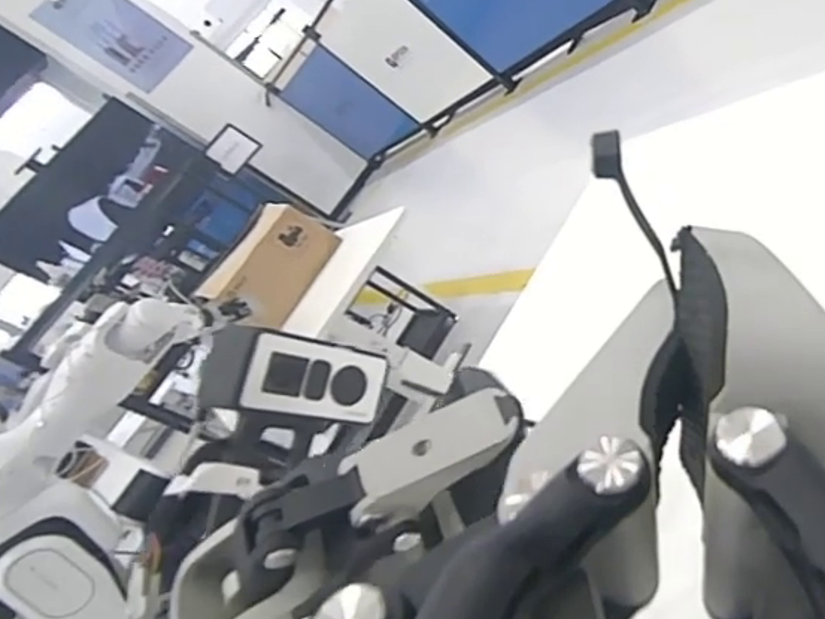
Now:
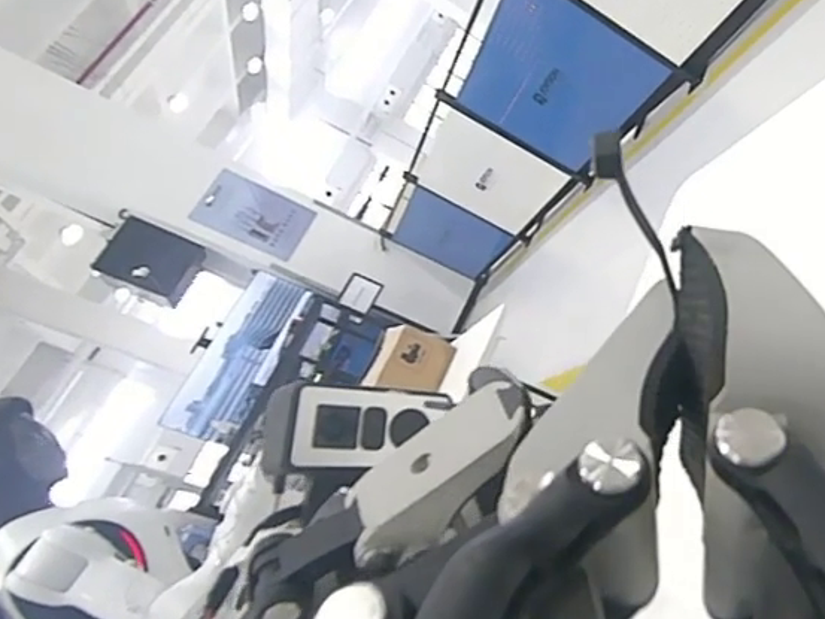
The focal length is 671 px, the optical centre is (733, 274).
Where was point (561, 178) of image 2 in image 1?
[482, 76]
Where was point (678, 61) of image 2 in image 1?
out of view
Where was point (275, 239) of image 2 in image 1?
[137, 65]
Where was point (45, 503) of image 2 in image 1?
out of view
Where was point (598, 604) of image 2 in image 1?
on the gripper
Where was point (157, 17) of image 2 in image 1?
out of view
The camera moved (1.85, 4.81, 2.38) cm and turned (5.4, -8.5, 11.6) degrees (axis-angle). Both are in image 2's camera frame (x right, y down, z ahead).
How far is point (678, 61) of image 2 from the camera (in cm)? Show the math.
In image 1: out of view, so can't triangulate
Depth by eye ≈ 284.4 cm
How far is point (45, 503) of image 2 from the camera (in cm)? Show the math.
In image 1: out of view, so can't triangulate
Depth by eye ≈ 119.5 cm
